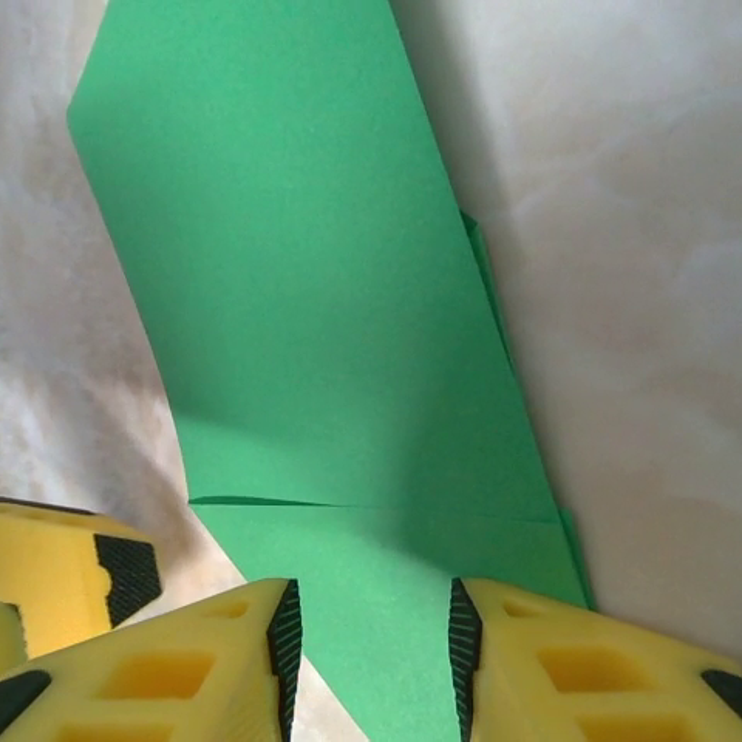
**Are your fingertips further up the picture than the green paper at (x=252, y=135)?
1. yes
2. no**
2.

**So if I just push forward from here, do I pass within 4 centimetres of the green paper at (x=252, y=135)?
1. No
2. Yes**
1.

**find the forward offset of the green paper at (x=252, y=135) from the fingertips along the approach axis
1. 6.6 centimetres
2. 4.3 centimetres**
2.

